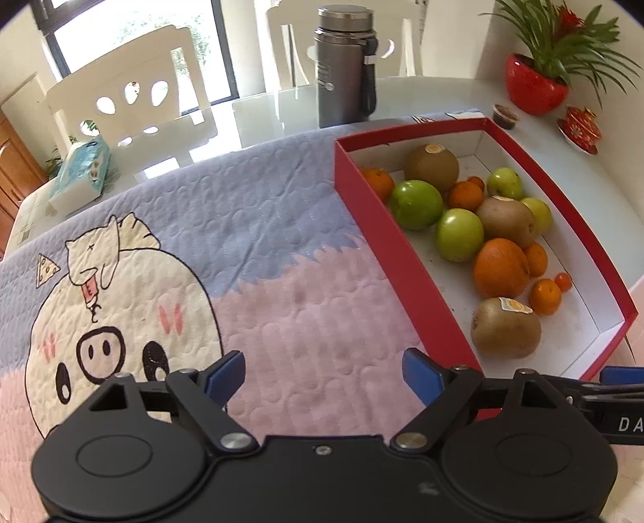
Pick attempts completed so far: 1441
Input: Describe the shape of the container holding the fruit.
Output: It is a shallow, open rectangular box.
Input: Let me know the depth of the quilted mat at (x=250, y=225). Report lengths in centimeters.
Output: 30.0 cm
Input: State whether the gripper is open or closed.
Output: It is open.
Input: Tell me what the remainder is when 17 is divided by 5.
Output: The remainder is 2.
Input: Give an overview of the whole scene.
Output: A pale, glossy table is partly covered by a quilted mat with a cartoon pig on it, and an open red-edged box of assorted fruit sits on top. A grey flask, a tissue pack and a plant in a red pot are also on the table, with cream chairs and a bright window behind. Black gripper parts with blue tips fill the bottom edge of the view.
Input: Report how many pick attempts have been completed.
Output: 1441 pick attempts
Input: How much distance separates the camera from the grey flask at (x=345, y=64)? Report lengths in centimeters.
Output: 29.5 cm
